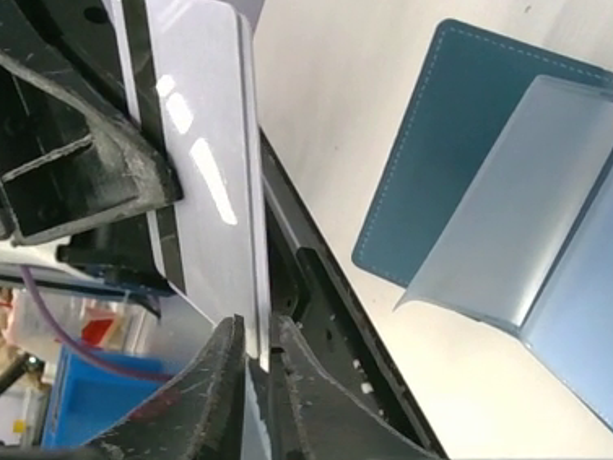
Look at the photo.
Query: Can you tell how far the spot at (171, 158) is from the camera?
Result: The spot at (171, 158) sits about 16.1 cm away.
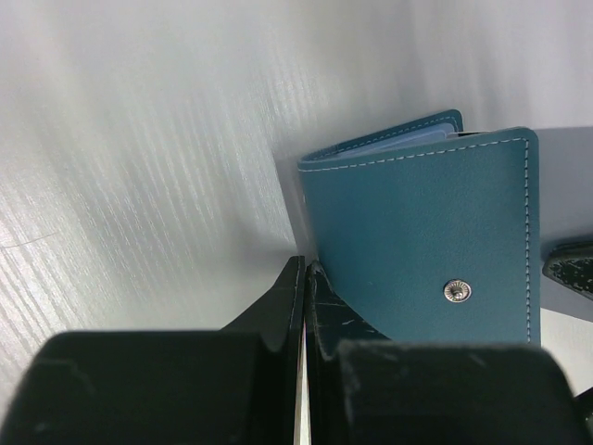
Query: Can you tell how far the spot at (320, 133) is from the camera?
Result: The spot at (320, 133) sits about 14.1 cm away.
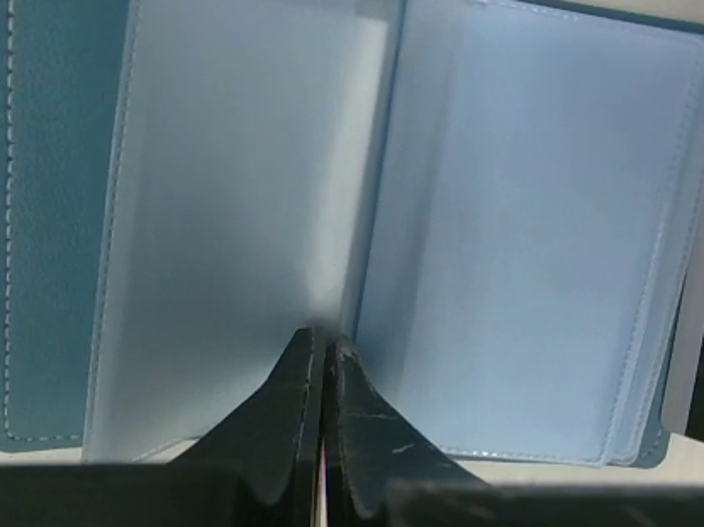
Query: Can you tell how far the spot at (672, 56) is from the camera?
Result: The spot at (672, 56) sits about 13.8 cm away.
